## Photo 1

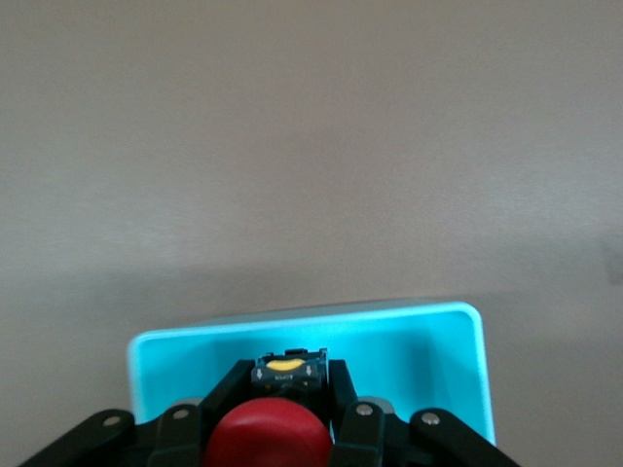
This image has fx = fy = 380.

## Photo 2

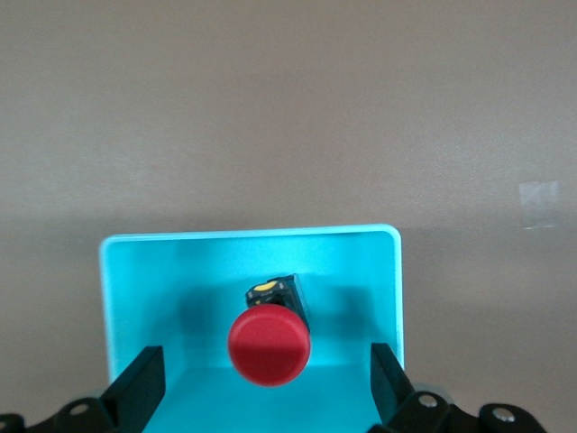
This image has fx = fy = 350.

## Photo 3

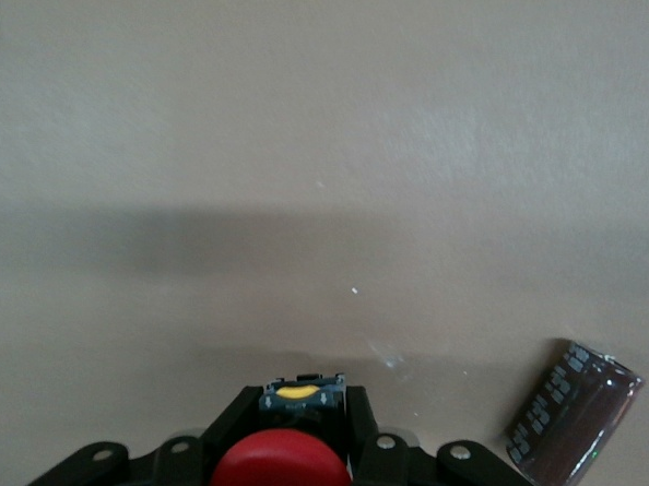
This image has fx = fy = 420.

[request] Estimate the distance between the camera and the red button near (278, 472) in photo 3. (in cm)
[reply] 10.4 cm.
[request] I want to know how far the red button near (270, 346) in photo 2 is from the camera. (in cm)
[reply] 16.0 cm.
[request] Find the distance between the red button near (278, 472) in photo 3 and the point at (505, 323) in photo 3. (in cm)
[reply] 13.2 cm.
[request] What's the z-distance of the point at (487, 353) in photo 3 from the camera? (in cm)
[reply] 19.6 cm.
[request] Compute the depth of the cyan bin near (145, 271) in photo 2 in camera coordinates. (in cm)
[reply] 19.8 cm.
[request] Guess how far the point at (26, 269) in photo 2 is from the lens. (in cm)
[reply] 24.4 cm.
